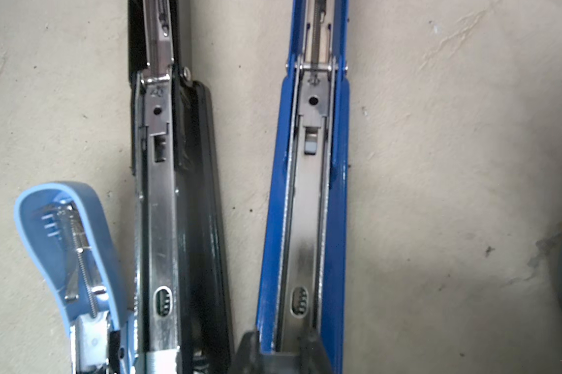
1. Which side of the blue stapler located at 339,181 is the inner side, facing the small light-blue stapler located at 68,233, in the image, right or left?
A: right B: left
B
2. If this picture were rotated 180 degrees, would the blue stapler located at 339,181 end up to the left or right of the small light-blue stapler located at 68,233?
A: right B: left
B
